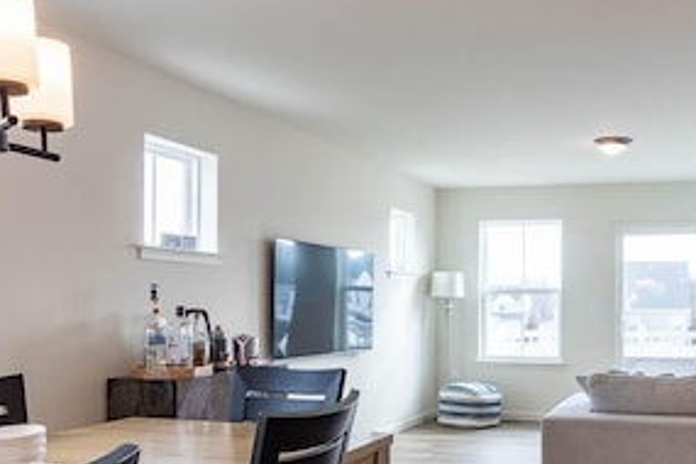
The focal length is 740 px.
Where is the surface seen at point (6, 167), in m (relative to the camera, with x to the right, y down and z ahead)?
(-1.34, -0.25, 3.44)

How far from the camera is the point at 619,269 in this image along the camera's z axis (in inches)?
275

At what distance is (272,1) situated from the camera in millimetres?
3173

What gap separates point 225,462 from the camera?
2.18 m

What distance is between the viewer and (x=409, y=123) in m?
5.06

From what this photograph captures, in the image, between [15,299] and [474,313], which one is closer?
[15,299]

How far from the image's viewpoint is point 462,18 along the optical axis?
10.4 ft

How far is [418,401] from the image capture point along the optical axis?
7.21 metres

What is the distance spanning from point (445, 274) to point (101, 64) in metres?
4.24

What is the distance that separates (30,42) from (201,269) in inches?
110

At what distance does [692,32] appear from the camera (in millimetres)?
3094

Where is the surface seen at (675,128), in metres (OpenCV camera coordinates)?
(2.20, -0.72, 4.73)

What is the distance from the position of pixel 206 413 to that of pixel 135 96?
1626 mm

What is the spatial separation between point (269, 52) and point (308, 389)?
1.74m

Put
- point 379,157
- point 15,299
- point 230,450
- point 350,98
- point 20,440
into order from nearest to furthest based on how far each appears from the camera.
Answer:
1. point 20,440
2. point 230,450
3. point 15,299
4. point 350,98
5. point 379,157

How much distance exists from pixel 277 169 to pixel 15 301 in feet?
6.79

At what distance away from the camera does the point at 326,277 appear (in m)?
5.50

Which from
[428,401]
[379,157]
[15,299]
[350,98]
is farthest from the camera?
[428,401]

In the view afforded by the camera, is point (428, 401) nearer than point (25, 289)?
No

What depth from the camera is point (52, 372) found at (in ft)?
11.7

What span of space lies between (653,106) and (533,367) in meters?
3.70

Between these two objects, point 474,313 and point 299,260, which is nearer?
point 299,260

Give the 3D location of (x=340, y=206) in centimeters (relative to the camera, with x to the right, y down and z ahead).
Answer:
(-2, -19, 590)
